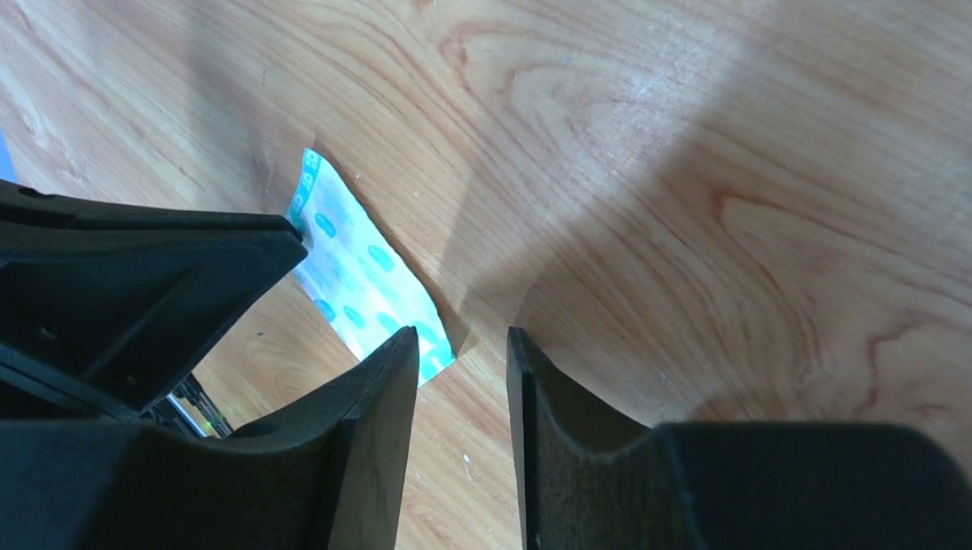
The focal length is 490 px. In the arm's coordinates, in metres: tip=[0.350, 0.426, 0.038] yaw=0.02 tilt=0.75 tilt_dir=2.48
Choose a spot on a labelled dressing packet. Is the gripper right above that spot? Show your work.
Labelled dressing packet: at (362, 287)
Where the gripper would land: (483, 322)
Offset right in the picture ~ -0.055 m
Offset up in the picture ~ -0.002 m
Picture right, in the arm's axes = (cos(yaw), sin(yaw)) = (cos(0.02), sin(0.02)) = (1.000, 0.020)
Picture up, in the arm's axes = (-sin(yaw), cos(yaw)) = (-0.020, 1.000)
Move = offset right * picture right + offset up * picture up = -0.055 * (1.000, 0.020) + (-0.002) * (-0.020, 1.000) = (-0.055, -0.003) m
Target = tip + move = (0.350, 0.426) + (-0.055, -0.003) = (0.295, 0.423) m
Length of the move = sqrt((-0.055)**2 + (-0.003)**2) = 0.055 m
Lined up (within 0.02 m)? 0.055 >= 0.02, so no
